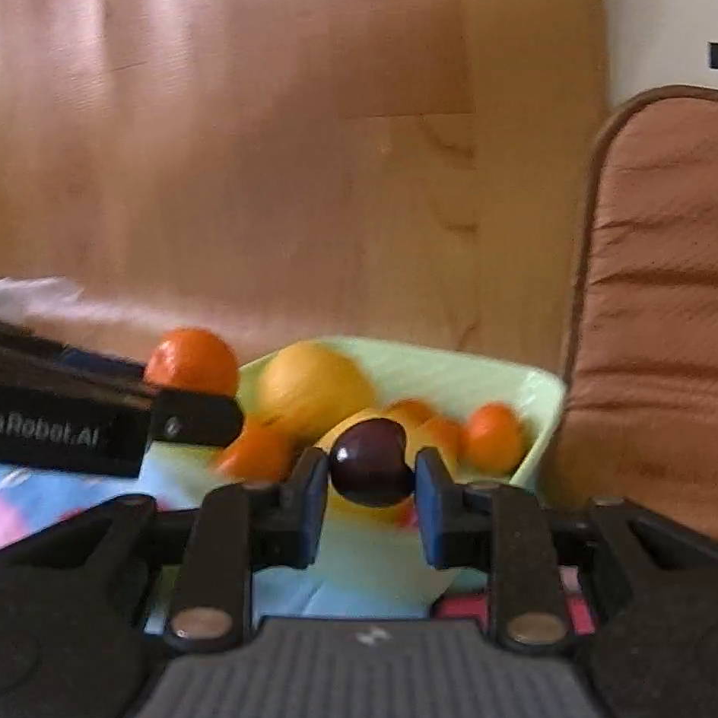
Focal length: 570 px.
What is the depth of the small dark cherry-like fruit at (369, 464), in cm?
15.1
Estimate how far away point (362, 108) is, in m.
0.370
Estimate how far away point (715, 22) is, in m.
0.281
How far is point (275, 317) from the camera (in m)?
0.469
